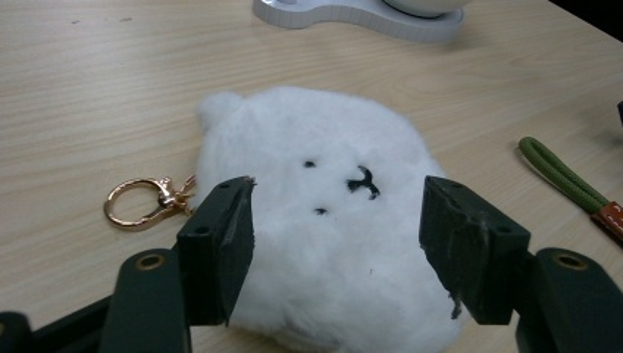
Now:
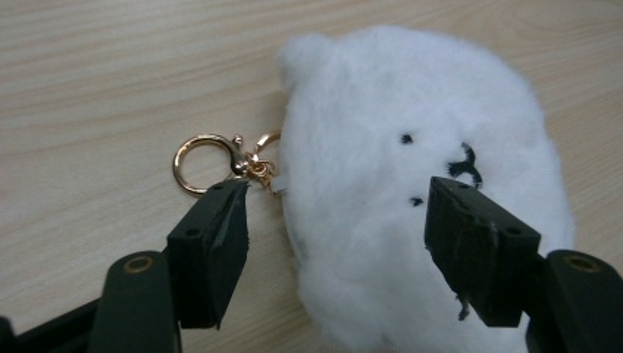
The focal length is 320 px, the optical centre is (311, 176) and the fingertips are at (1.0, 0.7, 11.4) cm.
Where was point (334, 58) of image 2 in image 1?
[242, 107]
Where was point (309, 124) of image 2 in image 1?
[217, 150]
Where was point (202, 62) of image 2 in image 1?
[140, 127]
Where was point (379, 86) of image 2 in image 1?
[282, 125]
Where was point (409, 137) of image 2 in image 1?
[311, 163]
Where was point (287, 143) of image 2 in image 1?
[199, 165]
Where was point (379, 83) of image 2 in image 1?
[282, 123]
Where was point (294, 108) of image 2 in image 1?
[207, 141]
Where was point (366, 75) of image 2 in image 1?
[270, 118]
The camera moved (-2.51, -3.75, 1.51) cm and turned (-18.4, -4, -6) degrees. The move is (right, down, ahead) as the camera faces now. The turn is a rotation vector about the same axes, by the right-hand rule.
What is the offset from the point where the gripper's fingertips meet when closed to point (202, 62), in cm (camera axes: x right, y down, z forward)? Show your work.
Match in image 1: (140, 127)
Lens distortion: small
Corrected for the turn = (140, 127) rotated by (18.4, 4, 6) degrees = (162, -3)
Parallax in y = -3 − 62 = -65 px
Pixels from centre = -3 − 176 = -179 px
Depth = (focal length × move down − pixels from centre × move ahead) ÷ parallax = (320 × (-3.75) − (-179) × 1.51) ÷ (-65) = (-1200 − (-270.29)) ÷ (-65) = -929.71 ÷ (-65) = 14.3 cm
Right of the camera = (x − centre x) × depth ÷ focal length = (202 − 311) × 14.3 ÷ 320 = -4.9 cm
Down from the camera = (y − centre y) × depth ÷ focal length = (62 − 176) × 14.3 ÷ 320 = -5.1 cm
From the fingertips = (right, down, depth) − fingertips = (-4.9, -5.1, 14.3) − (1.0, 0.7, 11.4) = (-5.9, -5.8, 2.9) cm
Would closing now pinch that exact spot? no
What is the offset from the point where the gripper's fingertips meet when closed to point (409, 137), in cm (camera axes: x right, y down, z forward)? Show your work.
Match in image 1: (311, 163)
Lens distortion: small
Corrected for the turn = (311, 163) rotated by (18.4, 4, 6) degrees = (341, 56)
Parallax in y = 56 − 137 = -81 px
Pixels from centre = 56 − 176 = -120 px
Depth = (focal length × move down − pixels from centre × move ahead) ÷ parallax = (320 × (-3.75) − (-120) × 1.51) ÷ (-81) = (-1200 − (-181.2)) ÷ (-81) = -1018.8 ÷ (-81) = 12.6 cm
Right of the camera = (x − centre x) × depth ÷ focal length = (409 − 311) × 12.6 ÷ 320 = 3.9 cm
Down from the camera = (y − centre y) × depth ÷ focal length = (137 − 176) × 12.6 ÷ 320 = -1.5 cm
From the fingertips = (right, down, depth) − fingertips = (3.9, -1.5, 12.6) − (1.0, 0.7, 11.4) = (2.9, -2.2, 1.2) cm
Would closing now pinch that exact spot? no
